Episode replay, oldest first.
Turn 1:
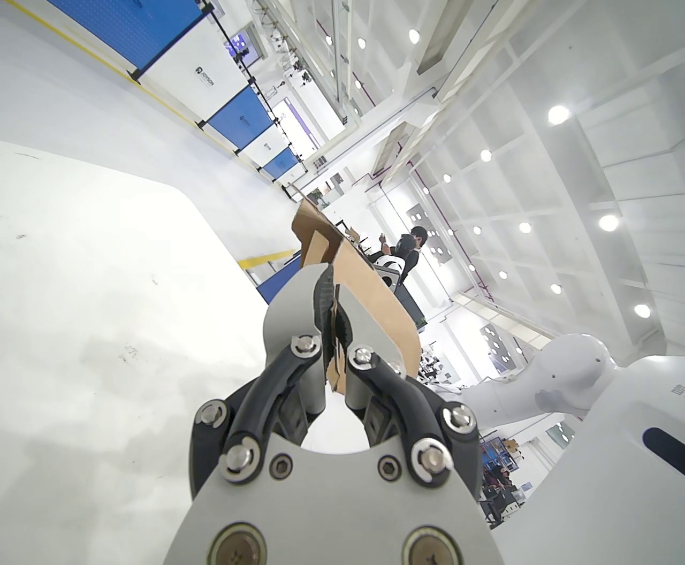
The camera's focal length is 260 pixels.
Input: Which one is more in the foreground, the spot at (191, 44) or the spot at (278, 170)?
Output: The spot at (191, 44).
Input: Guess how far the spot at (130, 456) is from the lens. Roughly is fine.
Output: Approximately 226 mm.
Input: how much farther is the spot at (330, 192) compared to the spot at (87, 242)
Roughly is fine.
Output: Approximately 6887 mm.
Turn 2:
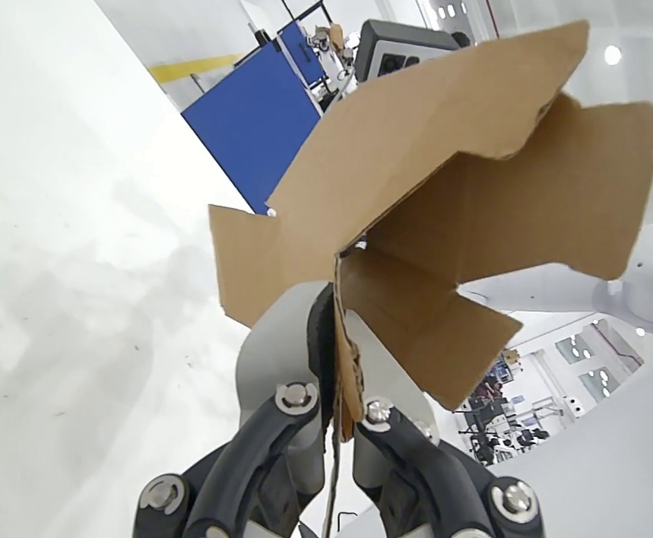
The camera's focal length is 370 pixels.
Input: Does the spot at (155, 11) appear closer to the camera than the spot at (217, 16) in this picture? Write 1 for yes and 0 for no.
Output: 1
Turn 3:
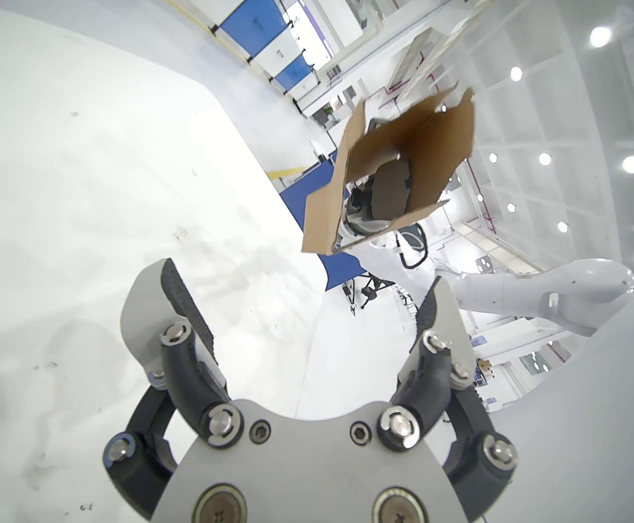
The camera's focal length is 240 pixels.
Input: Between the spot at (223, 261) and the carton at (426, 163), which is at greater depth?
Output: The spot at (223, 261).
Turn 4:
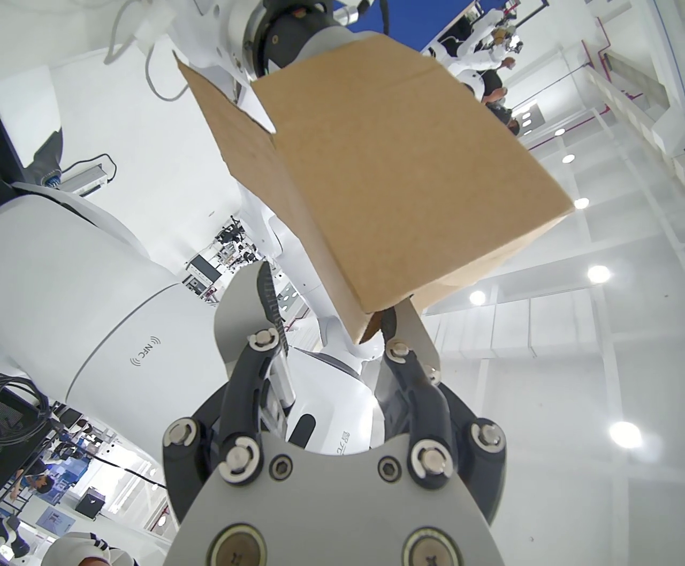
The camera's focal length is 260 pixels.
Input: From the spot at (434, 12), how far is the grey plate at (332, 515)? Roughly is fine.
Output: Approximately 1068 mm.
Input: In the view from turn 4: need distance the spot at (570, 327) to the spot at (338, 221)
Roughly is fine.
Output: Approximately 5266 mm.
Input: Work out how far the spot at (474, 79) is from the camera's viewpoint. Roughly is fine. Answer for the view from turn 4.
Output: Approximately 1693 mm.
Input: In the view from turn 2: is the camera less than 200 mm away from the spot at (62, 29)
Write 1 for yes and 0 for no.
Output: 0
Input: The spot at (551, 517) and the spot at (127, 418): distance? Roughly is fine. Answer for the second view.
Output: Approximately 358 mm.
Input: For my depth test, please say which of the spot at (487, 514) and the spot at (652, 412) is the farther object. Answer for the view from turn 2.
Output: The spot at (652, 412).
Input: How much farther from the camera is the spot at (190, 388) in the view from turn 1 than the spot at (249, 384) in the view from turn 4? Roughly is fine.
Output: 255 mm.
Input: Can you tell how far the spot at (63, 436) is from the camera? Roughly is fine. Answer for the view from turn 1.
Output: Approximately 189 mm.
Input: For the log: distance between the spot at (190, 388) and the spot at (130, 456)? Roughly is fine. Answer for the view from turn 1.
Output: Approximately 108 mm.
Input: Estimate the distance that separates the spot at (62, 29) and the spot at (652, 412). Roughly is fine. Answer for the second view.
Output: Approximately 705 mm.
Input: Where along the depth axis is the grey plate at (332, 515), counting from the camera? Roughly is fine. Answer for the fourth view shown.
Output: Approximately 52 mm.
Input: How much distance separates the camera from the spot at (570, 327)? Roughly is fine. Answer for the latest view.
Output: Approximately 3799 mm.
